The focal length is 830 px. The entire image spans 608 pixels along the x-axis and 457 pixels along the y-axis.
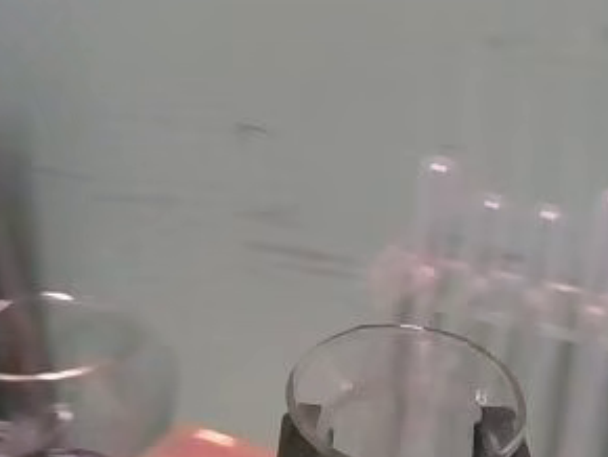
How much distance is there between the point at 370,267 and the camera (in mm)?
406

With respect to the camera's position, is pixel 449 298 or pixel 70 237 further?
pixel 70 237

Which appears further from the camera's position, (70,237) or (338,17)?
(70,237)

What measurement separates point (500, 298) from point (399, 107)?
97 mm

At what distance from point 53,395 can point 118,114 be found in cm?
14.8

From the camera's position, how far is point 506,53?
349mm

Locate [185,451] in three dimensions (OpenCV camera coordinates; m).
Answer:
(-0.060, 0.114, 0.437)

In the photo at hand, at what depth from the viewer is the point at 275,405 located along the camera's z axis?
452 mm

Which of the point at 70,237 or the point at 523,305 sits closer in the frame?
the point at 523,305

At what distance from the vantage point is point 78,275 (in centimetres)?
48.3

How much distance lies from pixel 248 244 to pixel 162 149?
0.067m

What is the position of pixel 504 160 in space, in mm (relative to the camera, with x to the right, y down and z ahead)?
(89, -30, 363)

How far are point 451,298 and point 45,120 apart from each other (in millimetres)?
252

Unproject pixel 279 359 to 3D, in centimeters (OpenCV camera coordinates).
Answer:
(-1.2, 6.9, 44.3)

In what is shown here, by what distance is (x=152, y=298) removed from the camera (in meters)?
0.467

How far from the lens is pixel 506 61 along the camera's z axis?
0.350m

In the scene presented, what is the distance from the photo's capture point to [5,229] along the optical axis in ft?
1.454

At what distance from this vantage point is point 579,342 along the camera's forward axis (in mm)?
364

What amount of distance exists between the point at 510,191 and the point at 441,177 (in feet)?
0.105

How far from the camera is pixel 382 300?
0.409m
